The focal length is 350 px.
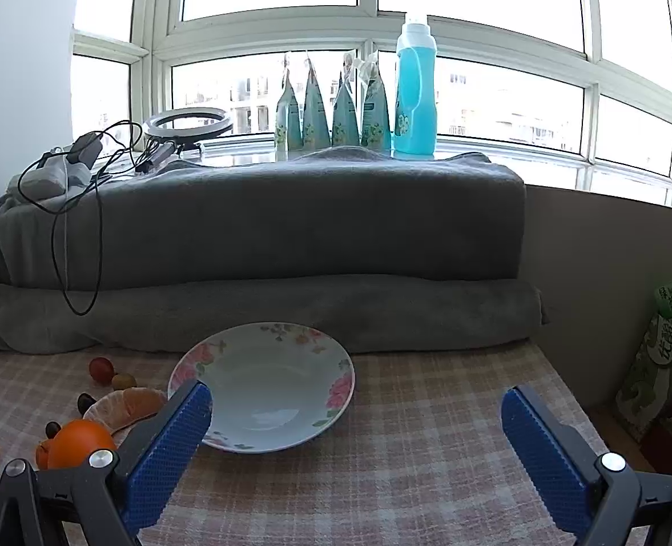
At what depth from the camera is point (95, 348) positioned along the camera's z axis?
1.285 ft

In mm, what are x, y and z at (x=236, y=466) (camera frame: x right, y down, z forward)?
(-85, 160, 253)

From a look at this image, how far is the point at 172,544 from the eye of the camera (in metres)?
0.176

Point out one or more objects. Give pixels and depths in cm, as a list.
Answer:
- blue detergent bottle (416, 91): 59.7 cm
- flowered plate (329, 410): 28.2 cm

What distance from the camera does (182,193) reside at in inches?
14.47

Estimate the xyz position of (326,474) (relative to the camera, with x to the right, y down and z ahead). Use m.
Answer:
(-0.009, 0.160, 0.248)

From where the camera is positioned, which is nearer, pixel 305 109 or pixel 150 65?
pixel 305 109

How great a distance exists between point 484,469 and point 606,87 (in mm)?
1465

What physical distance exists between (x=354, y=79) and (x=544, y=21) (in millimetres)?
924

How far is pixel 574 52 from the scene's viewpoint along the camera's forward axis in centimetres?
90.9

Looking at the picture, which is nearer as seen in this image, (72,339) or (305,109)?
(72,339)

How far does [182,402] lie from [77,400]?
0.346 m

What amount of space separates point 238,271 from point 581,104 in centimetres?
138.4

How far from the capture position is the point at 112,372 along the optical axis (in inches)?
13.30

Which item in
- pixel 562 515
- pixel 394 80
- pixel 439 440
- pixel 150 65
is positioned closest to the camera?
pixel 562 515

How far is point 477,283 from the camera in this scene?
40.2 cm

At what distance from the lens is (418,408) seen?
31.2 centimetres

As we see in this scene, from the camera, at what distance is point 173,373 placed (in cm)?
31.0
